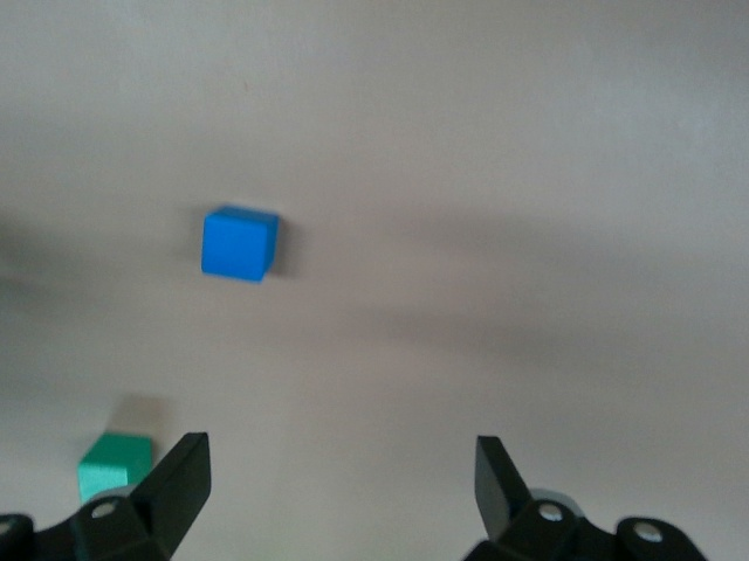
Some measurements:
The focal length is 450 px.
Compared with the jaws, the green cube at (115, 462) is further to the left in the image.
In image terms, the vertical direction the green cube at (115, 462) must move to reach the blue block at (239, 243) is up.
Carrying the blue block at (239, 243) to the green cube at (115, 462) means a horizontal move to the left in the frame.
